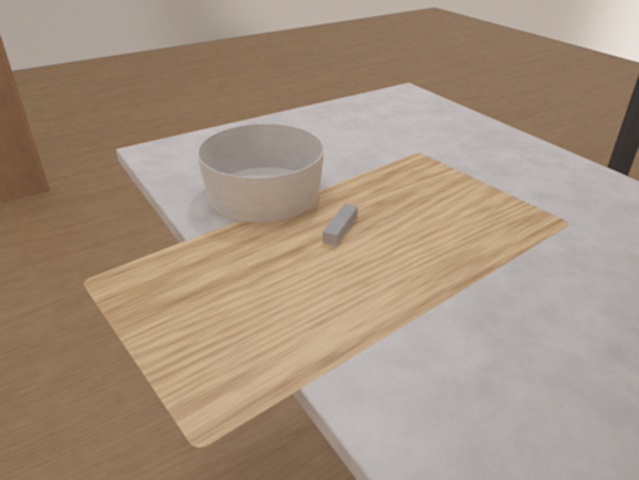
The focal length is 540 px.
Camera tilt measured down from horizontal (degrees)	35
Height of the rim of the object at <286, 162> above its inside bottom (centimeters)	8
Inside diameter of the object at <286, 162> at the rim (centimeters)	21
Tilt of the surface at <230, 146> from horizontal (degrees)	85
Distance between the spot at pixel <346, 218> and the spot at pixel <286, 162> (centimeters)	24
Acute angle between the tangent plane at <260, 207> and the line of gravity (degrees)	7
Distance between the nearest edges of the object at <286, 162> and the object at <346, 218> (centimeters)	6
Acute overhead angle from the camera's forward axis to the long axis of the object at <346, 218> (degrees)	23
